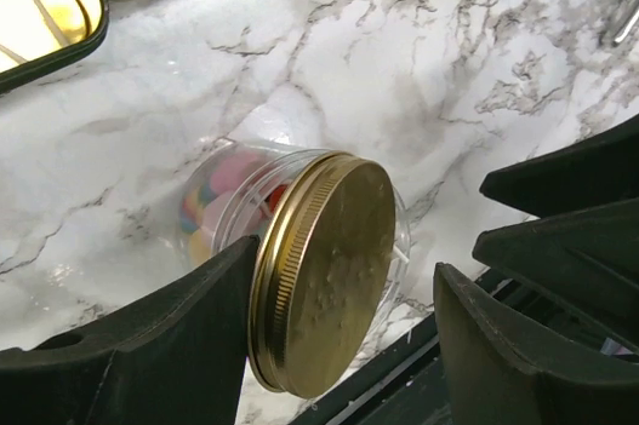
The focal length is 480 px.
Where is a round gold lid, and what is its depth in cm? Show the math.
Position in the image: (327, 243)
Endpoints: (292, 392), (348, 154)
Span in pixels = sqrt((348 - 292)**2 + (392 - 154)**2) = 244 px
Physical span ~ 7.7 cm
Distance = focal length * physical span / span in pixels = 480 * 7.7 / 244 = 15.1 cm
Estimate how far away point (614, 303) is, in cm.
19.3
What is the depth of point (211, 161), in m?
0.211
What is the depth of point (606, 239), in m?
0.183
